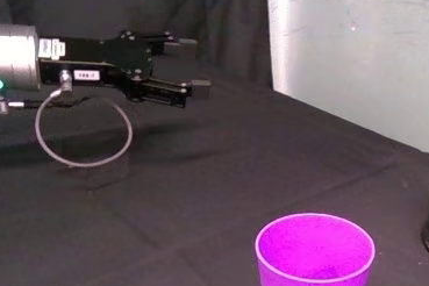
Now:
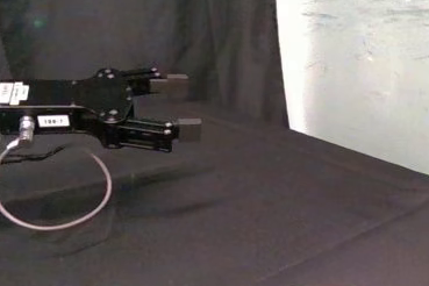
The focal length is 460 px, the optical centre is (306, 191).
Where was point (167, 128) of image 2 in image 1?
[183, 87]
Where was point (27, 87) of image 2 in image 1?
[63, 44]
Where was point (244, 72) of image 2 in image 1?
[233, 32]
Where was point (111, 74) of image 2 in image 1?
[131, 36]
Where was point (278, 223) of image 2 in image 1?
[269, 173]
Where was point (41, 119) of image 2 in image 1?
[76, 73]
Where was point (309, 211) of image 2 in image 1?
[295, 164]
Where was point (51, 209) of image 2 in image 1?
[71, 151]
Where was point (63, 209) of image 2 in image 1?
[82, 151]
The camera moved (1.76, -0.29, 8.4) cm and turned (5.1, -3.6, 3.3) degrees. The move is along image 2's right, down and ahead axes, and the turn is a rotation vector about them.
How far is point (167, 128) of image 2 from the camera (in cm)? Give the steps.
Same point in image 1: (183, 87)
Lens distortion: small
Without the rotation = (183, 87) rotated by (-5.1, 3.6, -3.3) degrees = (211, 137)
Disparity in x = 211 - 167 = 44 px
Pixels from centre = 211 - 306 = -95 px
Depth = (focal length * move right - pixels from centre * move ahead) / disparity = (460 * 1.76 - (-95) * 8.4) / 44 = (809.6 - (-798)) / 44 = 1607.6 / 44 = 36.5 cm
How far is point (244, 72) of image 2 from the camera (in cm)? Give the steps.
Same point in image 1: (233, 32)
Lens distortion: small
Without the rotation = (233, 32) rotated by (-5.1, 3.6, -3.3) degrees = (256, 81)
Disparity in x = 256 - 244 = 12 px
Pixels from centre = 256 - 306 = -50 px
Depth = (focal length * move right - pixels from centre * move ahead) / disparity = (460 * 1.76 - (-50) * 8.4) / 12 = (809.6 - (-420)) / 12 = 1229.6 / 12 = 102.5 cm
